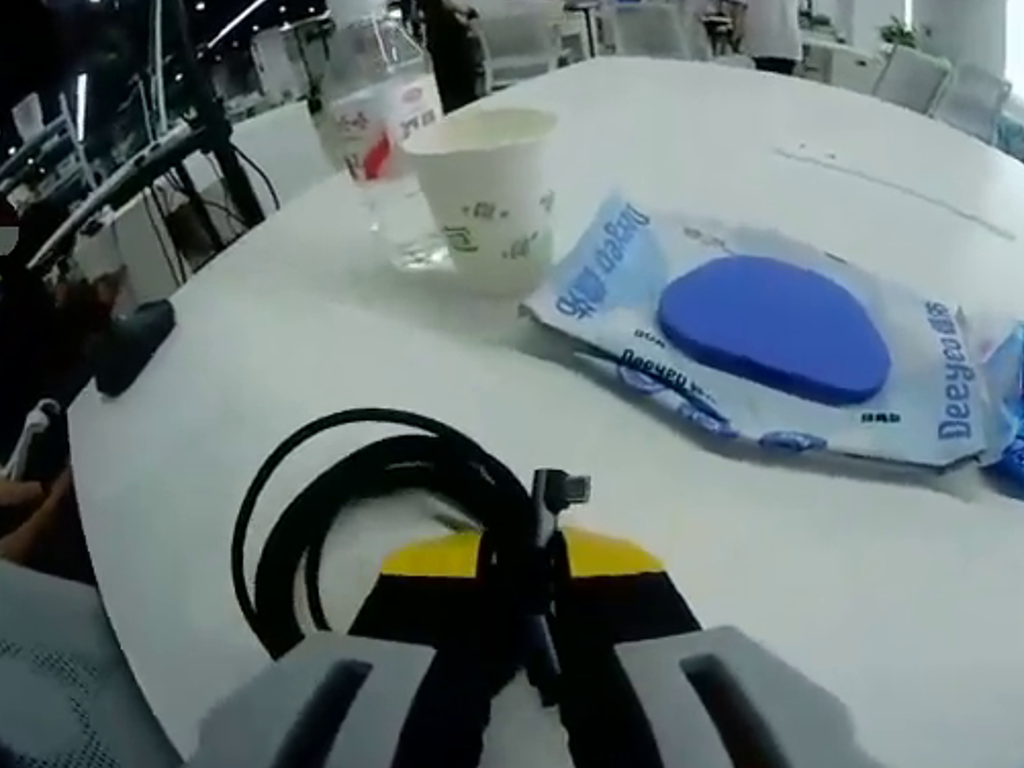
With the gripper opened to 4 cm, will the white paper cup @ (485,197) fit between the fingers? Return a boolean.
false
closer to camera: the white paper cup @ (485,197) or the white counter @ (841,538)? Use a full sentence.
Of the white counter @ (841,538) and the white paper cup @ (485,197), the one nearer the lens is the white counter.
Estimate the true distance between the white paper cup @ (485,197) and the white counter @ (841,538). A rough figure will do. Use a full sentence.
The real-world distance between the white paper cup @ (485,197) and the white counter @ (841,538) is approximately 19 cm.
